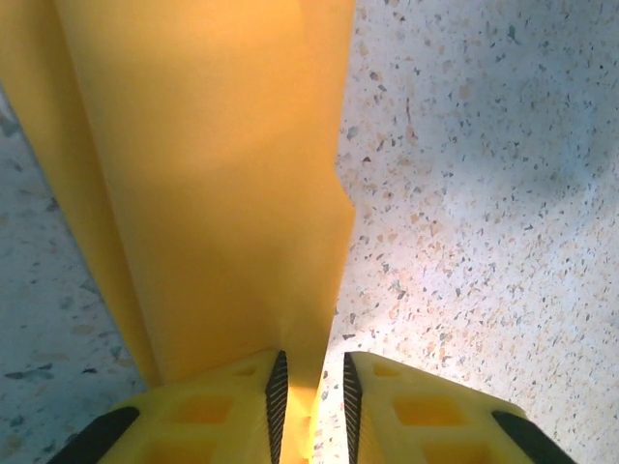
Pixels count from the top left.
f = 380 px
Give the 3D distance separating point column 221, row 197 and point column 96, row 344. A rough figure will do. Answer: Around 0.04 m
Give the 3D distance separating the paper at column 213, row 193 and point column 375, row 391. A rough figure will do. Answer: Around 0.05 m
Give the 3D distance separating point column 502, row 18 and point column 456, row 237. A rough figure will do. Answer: Around 0.07 m
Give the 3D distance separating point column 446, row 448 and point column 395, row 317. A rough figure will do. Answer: Around 0.06 m
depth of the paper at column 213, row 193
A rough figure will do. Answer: Around 0.08 m
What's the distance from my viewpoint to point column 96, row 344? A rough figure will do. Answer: Around 0.07 m
